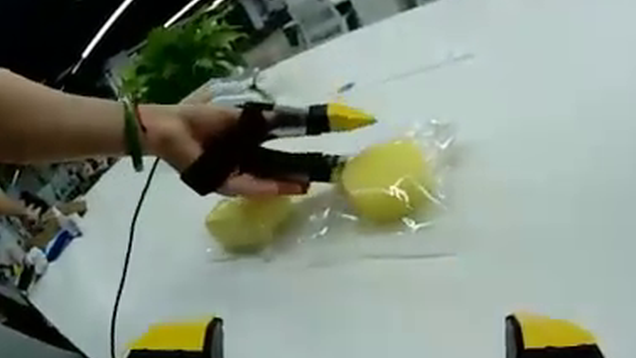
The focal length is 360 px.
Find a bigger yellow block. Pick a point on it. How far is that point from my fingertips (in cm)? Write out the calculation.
Where the fingertips would meet: at (393, 311), depth ≈ 12.8 cm
Bigger yellow block: at (388, 186), depth ≈ 29.2 cm
Forward = object depth - fingertip depth = 29.2 - 12.8 = 16.4 cm
Right of the fingertips ≈ 1.0 cm
Down from the fingertips ≈ -3.8 cm
Distance = sqrt(forward^2 + right^2 + down^2) = sqrt(16.4^2 + 1.0^2 + (-3.8)^2) = 16.9 cm
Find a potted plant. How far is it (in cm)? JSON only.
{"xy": [198, 51], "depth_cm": 80.8}
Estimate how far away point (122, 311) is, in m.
0.387
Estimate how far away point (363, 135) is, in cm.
47.5
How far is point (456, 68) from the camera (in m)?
0.526
